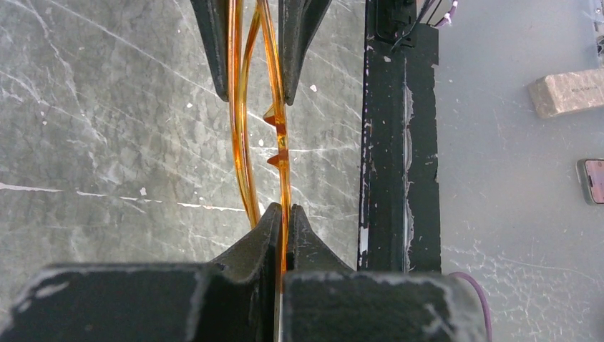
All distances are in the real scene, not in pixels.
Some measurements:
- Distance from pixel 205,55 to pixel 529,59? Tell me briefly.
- Just about 55.1 centimetres.
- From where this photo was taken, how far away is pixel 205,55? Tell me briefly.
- Approximately 38.2 centimetres.
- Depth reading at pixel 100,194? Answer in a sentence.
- It's roughly 31.9 centimetres from the lens.
